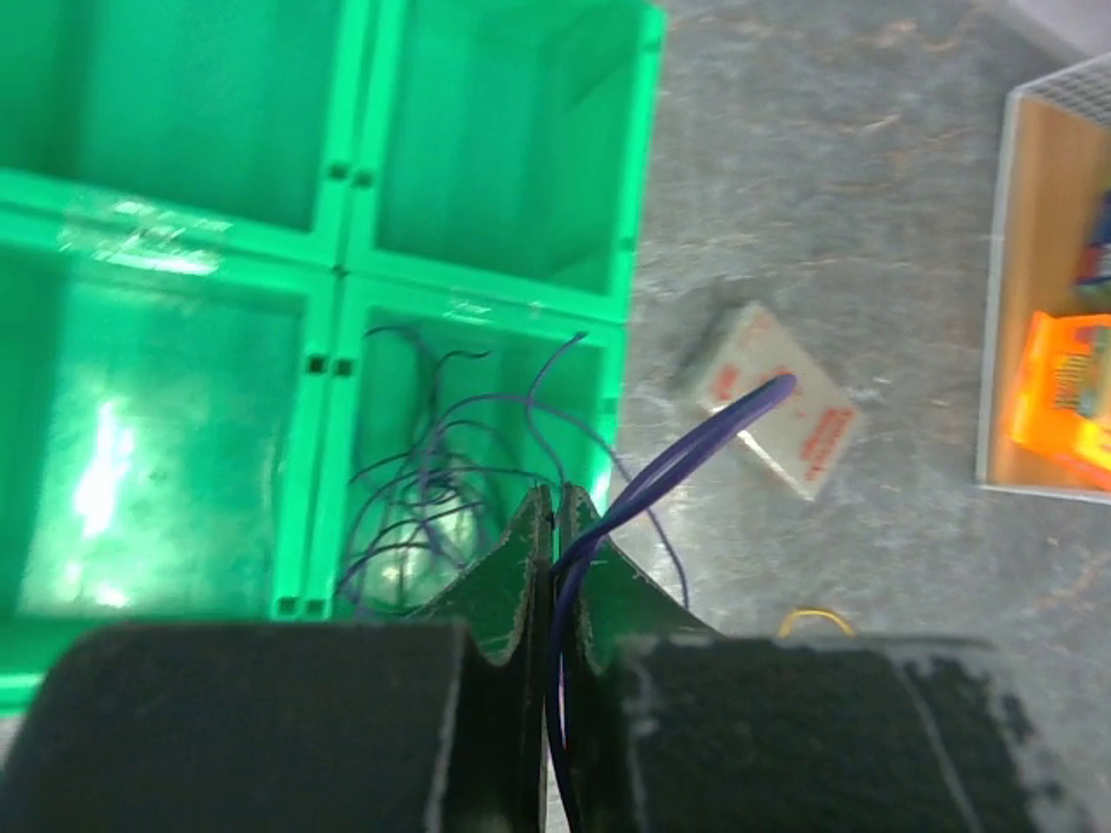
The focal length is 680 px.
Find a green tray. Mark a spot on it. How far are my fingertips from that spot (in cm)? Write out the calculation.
Where the fingertips would meet: pixel (555, 507), depth ≈ 14.9 cm
Green tray: pixel (504, 160), depth ≈ 35.2 cm
Ahead = object depth − fingertip depth = 35.2 − 14.9 = 20.3 cm
Right of the fingertips ≈ -3.0 cm
Down from the fingertips ≈ -15.3 cm
Total distance = √(ahead² + right² + down²) = √(20.3² + (-3.0)² + (-15.3)²) = 25.6 cm
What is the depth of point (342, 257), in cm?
24.6
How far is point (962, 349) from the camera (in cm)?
49.9
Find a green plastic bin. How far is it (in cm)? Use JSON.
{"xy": [164, 403], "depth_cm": 29.3}
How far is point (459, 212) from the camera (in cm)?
34.3
